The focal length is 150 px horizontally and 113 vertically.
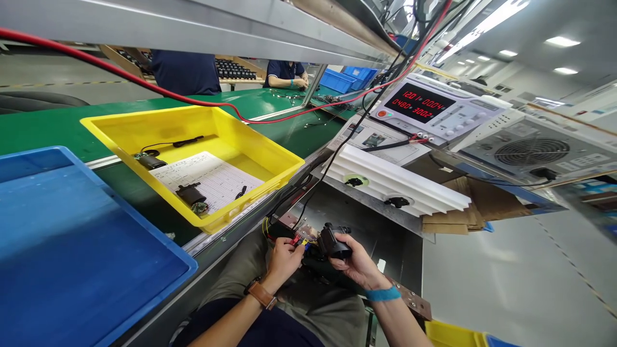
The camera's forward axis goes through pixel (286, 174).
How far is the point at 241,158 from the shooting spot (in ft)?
2.110

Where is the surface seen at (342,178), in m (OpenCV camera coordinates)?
(0.252, 0.022, 0.674)

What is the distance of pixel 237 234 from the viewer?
1074mm

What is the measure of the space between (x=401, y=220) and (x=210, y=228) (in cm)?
72.1

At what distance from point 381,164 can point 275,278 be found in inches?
22.34

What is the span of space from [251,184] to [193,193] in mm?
181

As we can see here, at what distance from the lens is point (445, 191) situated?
54.6 cm

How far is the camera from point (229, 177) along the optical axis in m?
0.539

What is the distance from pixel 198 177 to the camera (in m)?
0.509

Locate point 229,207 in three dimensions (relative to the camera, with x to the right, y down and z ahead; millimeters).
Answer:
(-115, 86, 302)

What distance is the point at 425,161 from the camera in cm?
71.8

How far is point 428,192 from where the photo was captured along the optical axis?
54.2 cm

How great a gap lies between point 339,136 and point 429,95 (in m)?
0.288

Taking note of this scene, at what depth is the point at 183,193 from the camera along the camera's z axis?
41.6 cm

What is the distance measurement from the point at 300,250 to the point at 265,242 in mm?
335

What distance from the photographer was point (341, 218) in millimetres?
898

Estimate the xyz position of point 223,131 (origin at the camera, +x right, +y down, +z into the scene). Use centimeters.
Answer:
(-25.5, -23.3, 61.0)
